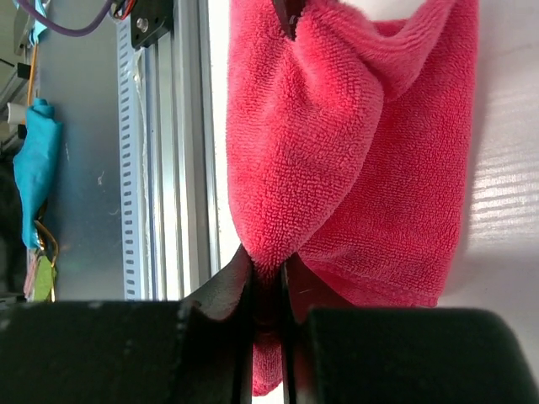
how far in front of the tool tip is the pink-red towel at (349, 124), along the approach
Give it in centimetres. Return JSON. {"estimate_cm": 1.1}
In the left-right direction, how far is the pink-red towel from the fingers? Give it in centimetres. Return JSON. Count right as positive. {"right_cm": 2.7}
